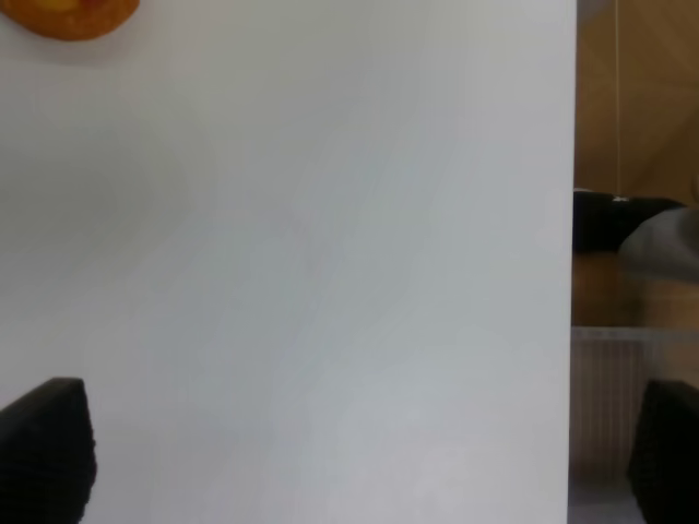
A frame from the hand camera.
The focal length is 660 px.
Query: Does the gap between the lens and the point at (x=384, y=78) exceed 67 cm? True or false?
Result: false
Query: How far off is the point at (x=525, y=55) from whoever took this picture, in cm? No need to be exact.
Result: 38 cm
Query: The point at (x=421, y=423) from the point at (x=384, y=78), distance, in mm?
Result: 184 mm
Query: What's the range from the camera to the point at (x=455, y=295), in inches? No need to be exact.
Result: 14 in
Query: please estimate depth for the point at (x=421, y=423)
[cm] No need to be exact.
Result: 34 cm
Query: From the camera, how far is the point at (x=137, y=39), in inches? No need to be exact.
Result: 13 in
